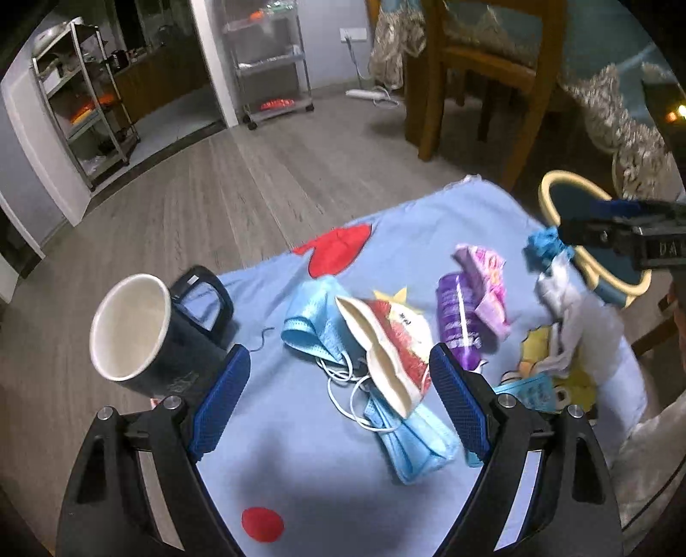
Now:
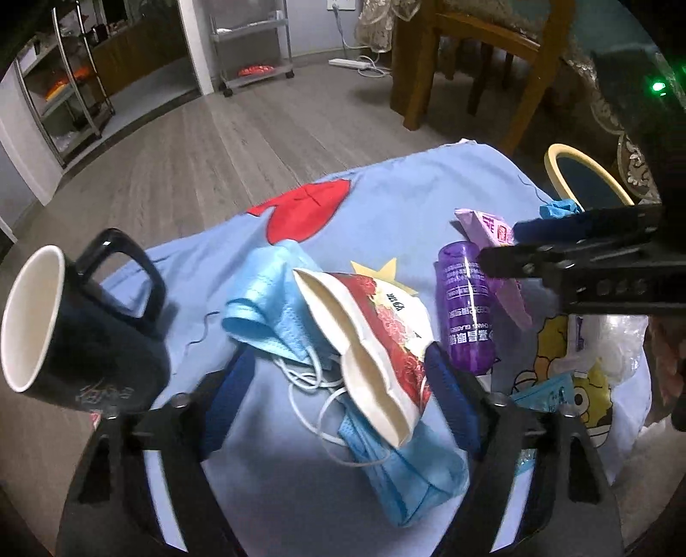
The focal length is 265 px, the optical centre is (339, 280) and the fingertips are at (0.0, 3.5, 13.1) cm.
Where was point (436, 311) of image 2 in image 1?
[435, 324]
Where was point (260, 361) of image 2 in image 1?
[306, 363]
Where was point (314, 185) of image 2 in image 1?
[343, 230]
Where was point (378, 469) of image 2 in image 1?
[391, 435]
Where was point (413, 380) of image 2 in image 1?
[416, 372]
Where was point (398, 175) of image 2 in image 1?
[409, 219]
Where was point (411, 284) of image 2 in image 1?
[417, 305]
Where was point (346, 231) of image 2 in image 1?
[369, 267]
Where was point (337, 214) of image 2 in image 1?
[361, 253]
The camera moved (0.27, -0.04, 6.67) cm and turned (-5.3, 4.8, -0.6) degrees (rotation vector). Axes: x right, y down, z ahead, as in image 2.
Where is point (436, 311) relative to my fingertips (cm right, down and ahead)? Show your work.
Same point in image 1: (435, 324)
Lens distortion: too large to triangulate
Depth ≈ 17.8 cm
Right of the camera ≈ 6.9 cm
Down from the camera ≈ 2.2 cm
Offset = (right, down, depth) − fingertips = (6.9, 2.2, 17.8) − (0.0, 3.5, 13.1) = (6.9, -1.3, 4.7) cm
Would closing now pinch that exact spot? no
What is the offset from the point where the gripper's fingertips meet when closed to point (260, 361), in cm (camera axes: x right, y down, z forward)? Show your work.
Same point in image 1: (306, 363)
Lens distortion: small
Corrected for the turn = (306, 363) rotated by (5.3, -4.8, 0.6) degrees = (283, 337)
Parallax in y = 337 − 361 = -24 px
Pixels from centre = 337 − 280 = 57 px
Depth = (focal length × move down − pixels from centre × move ahead) / parallax = (265 × (-0.04) − 57 × 6.67) / (-24) = (-10.6 − 380.19) / (-24) = -390.79 / (-24) = 16.3 cm
Right of the camera ≈ -5.2 cm
Down from the camera ≈ 5.3 cm
Offset = (right, down, depth) − fingertips = (-5.2, 5.3, 16.3) − (0.0, 3.5, 13.1) = (-5.2, 1.8, 3.2) cm
Would closing now pinch that exact spot? no
